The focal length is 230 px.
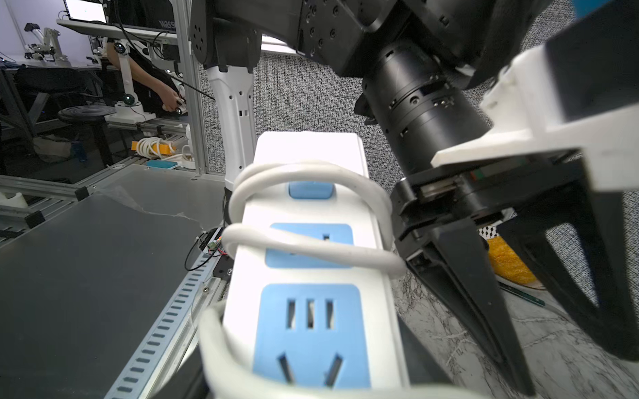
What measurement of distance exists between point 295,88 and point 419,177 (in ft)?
2.146

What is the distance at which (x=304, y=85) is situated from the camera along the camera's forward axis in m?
0.684

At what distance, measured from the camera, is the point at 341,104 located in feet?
2.312

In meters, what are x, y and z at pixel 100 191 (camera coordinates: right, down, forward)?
(-0.639, -0.022, 0.637)

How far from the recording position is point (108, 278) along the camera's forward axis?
41.6 centimetres

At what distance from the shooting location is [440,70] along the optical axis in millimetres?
151

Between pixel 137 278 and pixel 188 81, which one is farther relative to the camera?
pixel 188 81

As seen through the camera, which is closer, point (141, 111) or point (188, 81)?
point (188, 81)

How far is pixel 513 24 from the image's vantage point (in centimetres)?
12.0

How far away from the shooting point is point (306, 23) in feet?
0.643

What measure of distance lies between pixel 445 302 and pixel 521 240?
62mm

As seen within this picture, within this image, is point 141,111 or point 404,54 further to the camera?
point 141,111

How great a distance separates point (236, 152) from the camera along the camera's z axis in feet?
1.314

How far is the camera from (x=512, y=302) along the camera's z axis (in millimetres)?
514

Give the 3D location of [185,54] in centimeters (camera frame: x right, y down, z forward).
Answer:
(-39.8, -40.1, 64.9)

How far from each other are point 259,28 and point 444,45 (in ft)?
0.690

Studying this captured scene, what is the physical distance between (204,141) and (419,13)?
783mm

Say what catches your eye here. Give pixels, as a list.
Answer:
- cord (310, 248)
